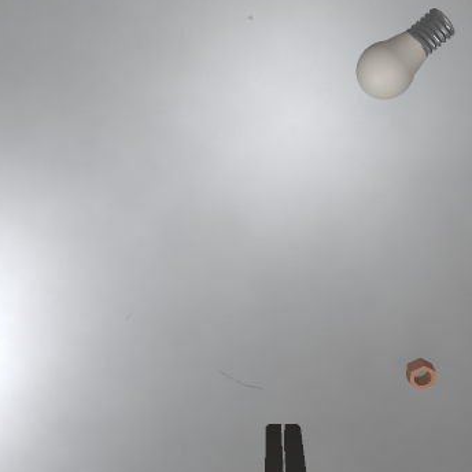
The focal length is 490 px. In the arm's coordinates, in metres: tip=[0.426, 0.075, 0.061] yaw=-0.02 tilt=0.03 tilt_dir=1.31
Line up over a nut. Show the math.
Nut: at (423, 379)
Spot straight below the gripper: (271, 269)
Error right in the image ~ 0.078 m
Error up in the image ~ -0.061 m
Image right, in the arm's axes = (cos(yaw), sin(yaw)) = (cos(-0.02), sin(-0.02)) = (1.000, -0.020)
Image up, in the arm's axes = (-sin(yaw), cos(yaw)) = (0.020, 1.000)
Move = error right * image right + error up * image up = 0.078 * (1.000, -0.020) + (-0.061) * (0.020, 1.000) = (0.077, -0.063) m
Goal = tip + move = (0.426, 0.075) + (0.077, -0.063) = (0.503, 0.012) m
Distance to move = sqrt(0.077**2 + (-0.063)**2) = 0.099 m
Lined up before moving (within 0.02 m)? 0.099 >= 0.02, so no
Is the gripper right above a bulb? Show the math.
Bulb: at (401, 56)
Spot straight below the gripper: (271, 269)
Error right in the image ~ 0.047 m
Error up in the image ~ 0.100 m
Image right, in the arm's axes = (cos(yaw), sin(yaw)) = (cos(-0.02), sin(-0.02)) = (1.000, -0.020)
Image up, in the arm's axes = (-sin(yaw), cos(yaw)) = (0.020, 1.000)
Move = error right * image right + error up * image up = 0.047 * (1.000, -0.020) + 0.100 * (0.020, 1.000) = (0.049, 0.099) m
Goal = tip + move = (0.426, 0.075) + (0.049, 0.099) = (0.475, 0.174) m
Distance to move = sqrt(0.049**2 + 0.099**2) = 0.110 m
Lined up (within 0.02 m)? 0.110 >= 0.02, so no
